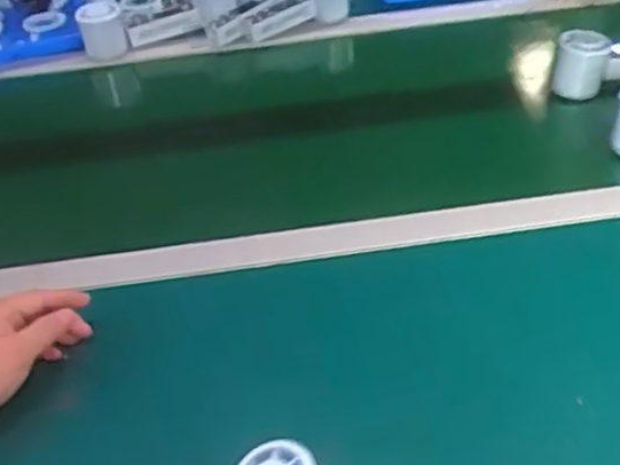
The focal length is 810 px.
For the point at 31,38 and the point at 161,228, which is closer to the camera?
the point at 161,228

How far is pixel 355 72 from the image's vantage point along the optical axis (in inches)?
42.47

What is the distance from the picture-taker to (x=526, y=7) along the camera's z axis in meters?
1.081

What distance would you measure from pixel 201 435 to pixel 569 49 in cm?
55.8

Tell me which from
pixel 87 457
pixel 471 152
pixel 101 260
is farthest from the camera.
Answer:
pixel 471 152

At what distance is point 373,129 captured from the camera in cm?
86.5

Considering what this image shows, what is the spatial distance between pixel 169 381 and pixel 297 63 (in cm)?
56.5

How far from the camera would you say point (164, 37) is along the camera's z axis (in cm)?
102.9

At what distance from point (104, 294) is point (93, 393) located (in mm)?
107

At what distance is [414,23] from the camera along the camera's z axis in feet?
3.496

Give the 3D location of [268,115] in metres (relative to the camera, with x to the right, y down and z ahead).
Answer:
(-0.045, -0.128, 0.887)

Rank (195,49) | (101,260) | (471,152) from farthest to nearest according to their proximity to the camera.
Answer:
(195,49), (471,152), (101,260)

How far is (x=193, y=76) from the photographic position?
42.36 inches

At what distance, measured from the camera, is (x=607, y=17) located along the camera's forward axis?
3.667ft

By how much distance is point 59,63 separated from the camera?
1.032 metres

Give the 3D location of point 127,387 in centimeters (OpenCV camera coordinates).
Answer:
(-13.9, 11.8, 62.1)

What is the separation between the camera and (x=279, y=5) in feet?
3.369

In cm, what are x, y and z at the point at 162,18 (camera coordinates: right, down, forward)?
(-18.6, -26.9, 102.9)

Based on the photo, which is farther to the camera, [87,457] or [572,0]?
[572,0]

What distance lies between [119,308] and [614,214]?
445 mm

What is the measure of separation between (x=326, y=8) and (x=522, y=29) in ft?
0.877

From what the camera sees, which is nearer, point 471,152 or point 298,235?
point 298,235

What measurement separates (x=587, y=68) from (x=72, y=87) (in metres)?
0.629
